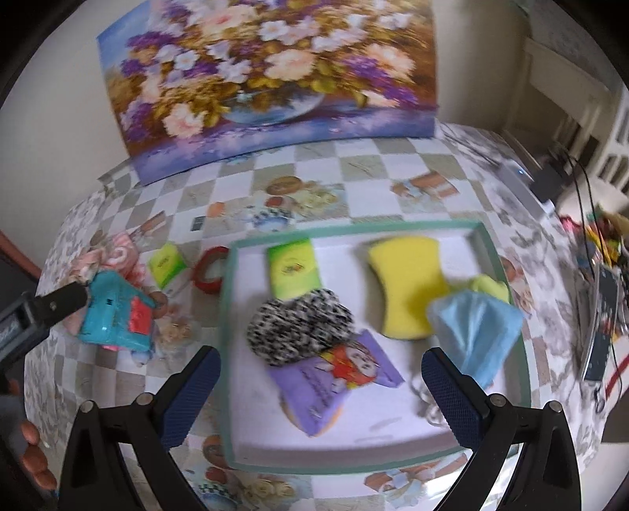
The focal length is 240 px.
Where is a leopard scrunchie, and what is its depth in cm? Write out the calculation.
Pixel: (299, 330)
Endpoints: (247, 341), (349, 310)
Span in pixels = sqrt((349 - 247)^2 + (341 - 310)^2) = 107 px
Real span ≈ 9.3 cm
Depth = focal length * real span / span in pixels = 240 * 9.3 / 107 = 20.9 cm
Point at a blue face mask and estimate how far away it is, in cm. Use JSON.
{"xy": [476, 330], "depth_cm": 14.8}
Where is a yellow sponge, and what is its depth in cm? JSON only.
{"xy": [405, 287], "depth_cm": 20.9}
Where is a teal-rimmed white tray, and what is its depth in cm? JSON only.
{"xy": [226, 315], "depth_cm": 22.2}
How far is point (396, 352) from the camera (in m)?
0.212
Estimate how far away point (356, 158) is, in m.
0.336
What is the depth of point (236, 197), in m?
0.325
